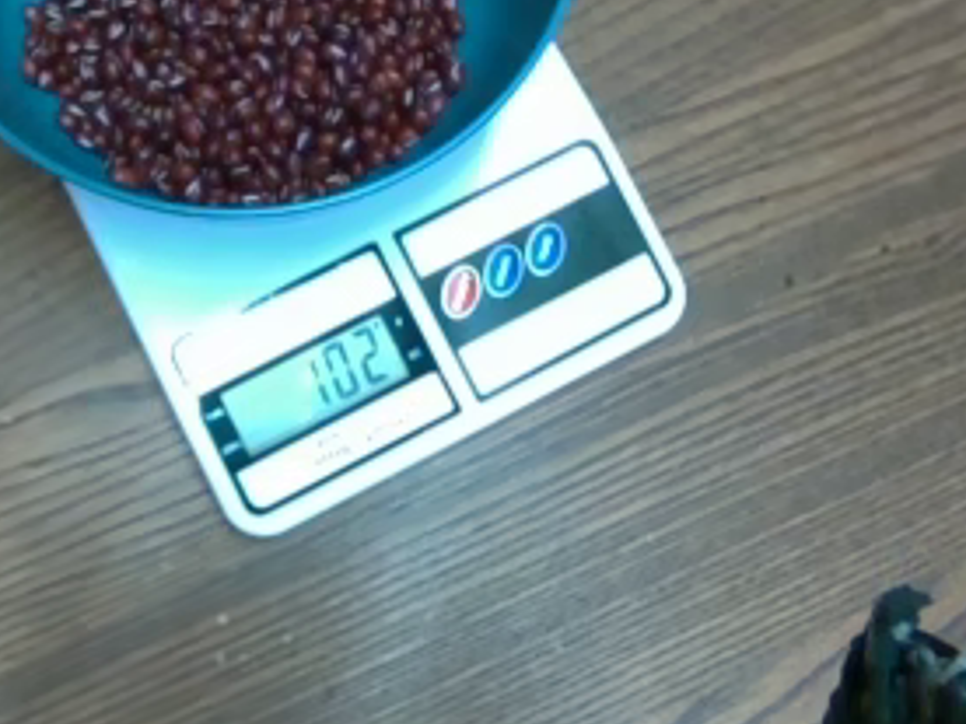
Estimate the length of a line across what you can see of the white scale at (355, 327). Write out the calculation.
Actual span ≈ 15.2 cm
Edges: (158, 369), (615, 149)
Apparent span = √((615 − 158)² + (369 − 149)²) = 507 px
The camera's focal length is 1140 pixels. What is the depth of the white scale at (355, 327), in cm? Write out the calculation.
Distance from the camera = focal length × actual span / apparent span = 1140 × 15.2 / 507 = 34.2 cm
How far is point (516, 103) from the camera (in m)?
0.346
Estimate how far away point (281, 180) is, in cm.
30.6
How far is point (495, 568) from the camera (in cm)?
33.7
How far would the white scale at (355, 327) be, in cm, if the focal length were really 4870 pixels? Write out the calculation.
Distance from the camera = focal length × actual span / apparent span = 4870 × 15.2 / 507 = 146.0 cm
